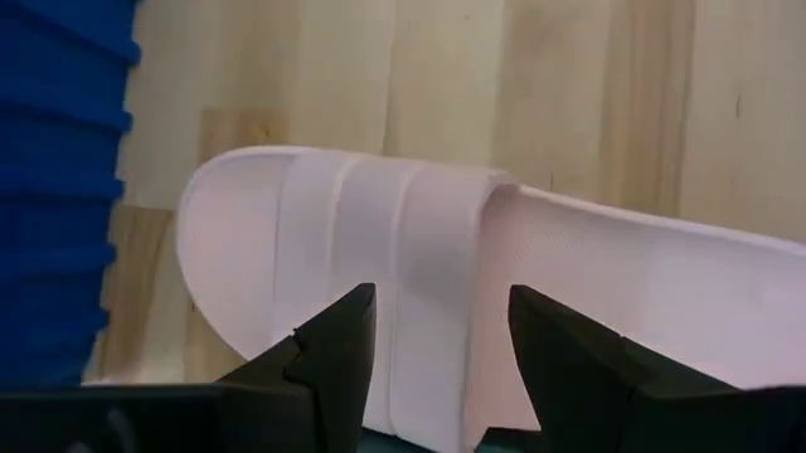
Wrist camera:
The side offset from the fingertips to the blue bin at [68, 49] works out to 14 cm to the left.
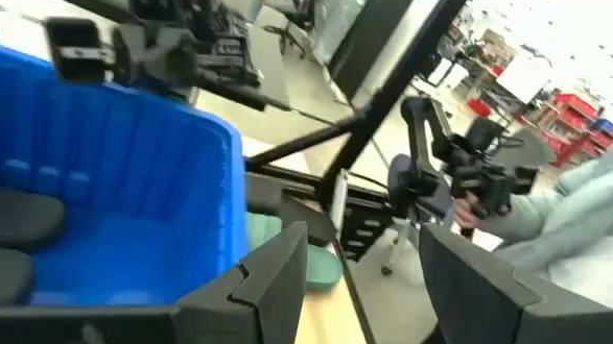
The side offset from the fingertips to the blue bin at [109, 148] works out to 29 cm to the left.
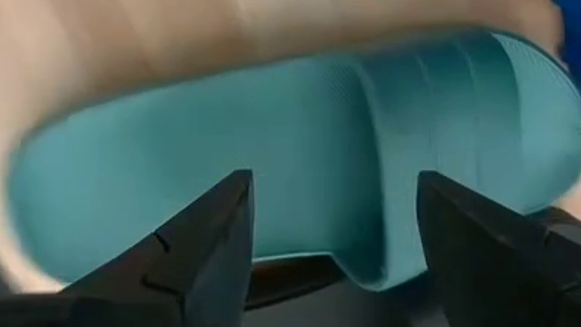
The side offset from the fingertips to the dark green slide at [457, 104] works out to 5 cm to the right.
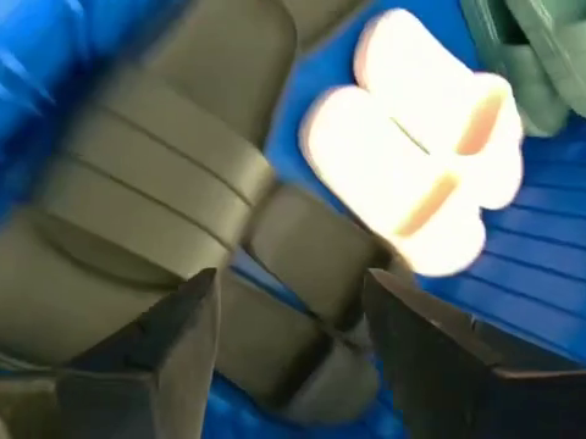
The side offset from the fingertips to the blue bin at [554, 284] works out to 25 cm to the right.
